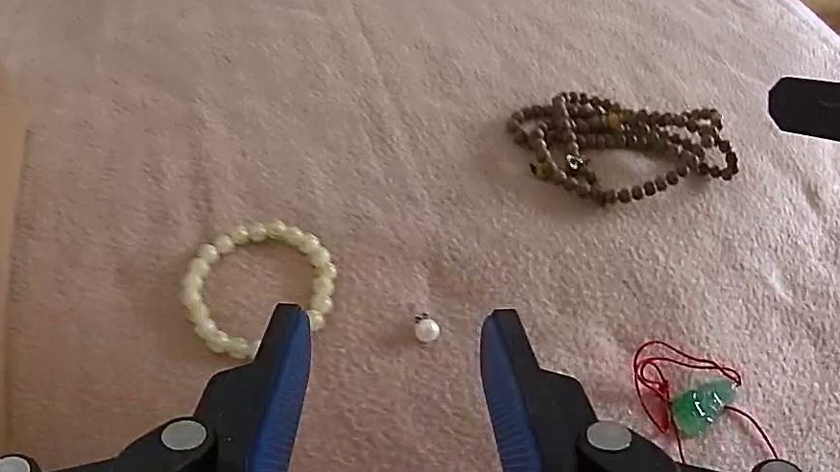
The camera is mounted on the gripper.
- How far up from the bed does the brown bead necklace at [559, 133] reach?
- It's 1in tall.
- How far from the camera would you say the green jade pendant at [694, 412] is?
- It's about 7in away.
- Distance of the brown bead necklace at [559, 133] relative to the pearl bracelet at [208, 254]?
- 7in
